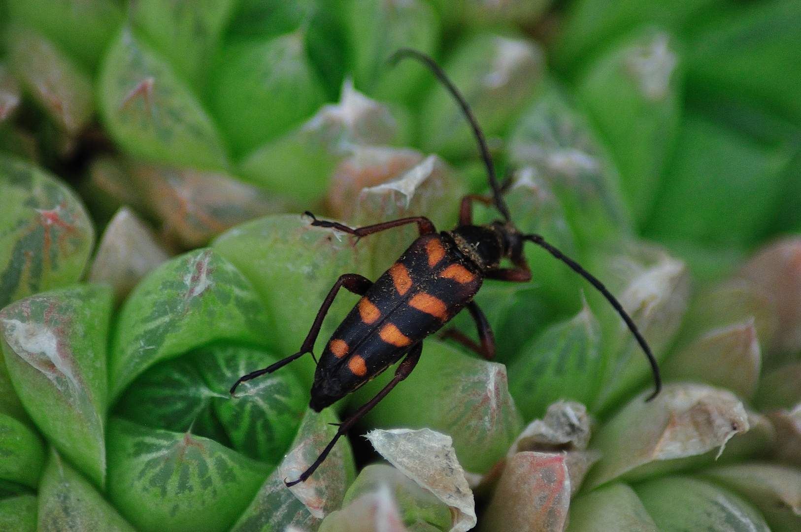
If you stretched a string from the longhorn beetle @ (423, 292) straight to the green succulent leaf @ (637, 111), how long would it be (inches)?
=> 0.7 inches.
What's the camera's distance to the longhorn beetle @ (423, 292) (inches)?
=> 2.5 inches.
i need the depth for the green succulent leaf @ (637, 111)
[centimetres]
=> 6.7 centimetres.
